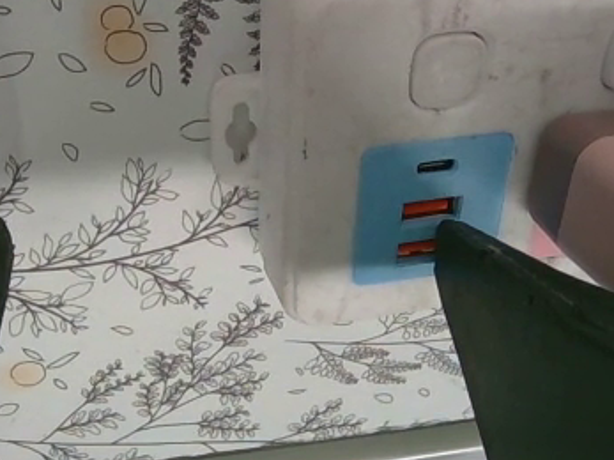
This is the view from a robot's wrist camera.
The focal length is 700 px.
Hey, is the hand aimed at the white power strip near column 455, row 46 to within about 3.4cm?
nope
